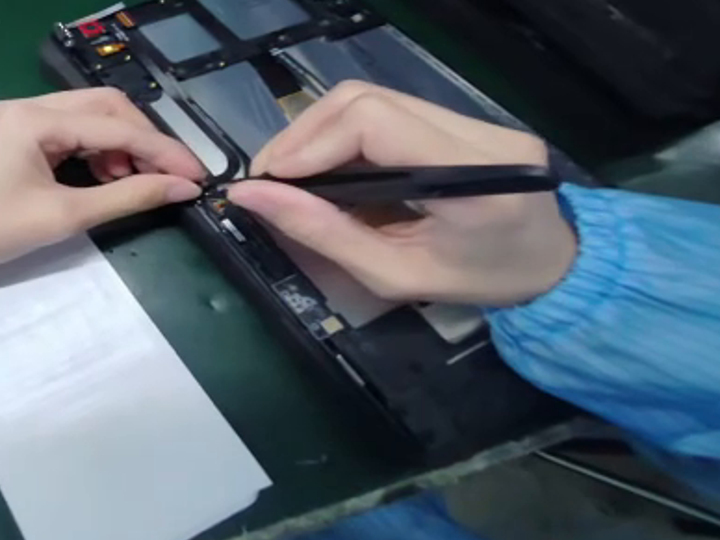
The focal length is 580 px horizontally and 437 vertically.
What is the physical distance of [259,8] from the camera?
10.07 inches

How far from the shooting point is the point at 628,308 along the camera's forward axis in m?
0.214

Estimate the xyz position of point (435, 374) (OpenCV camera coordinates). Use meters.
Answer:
(0.019, 0.040, 0.228)

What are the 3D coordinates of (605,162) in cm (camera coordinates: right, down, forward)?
(11.0, -7.1, 33.7)

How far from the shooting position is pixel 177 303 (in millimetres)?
228

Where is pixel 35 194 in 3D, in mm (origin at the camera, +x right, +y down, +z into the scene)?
(-92, -24, 159)

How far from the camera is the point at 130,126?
18.0cm

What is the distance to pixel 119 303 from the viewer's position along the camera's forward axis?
21.1 centimetres

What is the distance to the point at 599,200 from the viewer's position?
231mm

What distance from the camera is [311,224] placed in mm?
175

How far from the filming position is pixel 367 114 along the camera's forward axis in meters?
0.154

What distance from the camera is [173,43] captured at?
230 mm
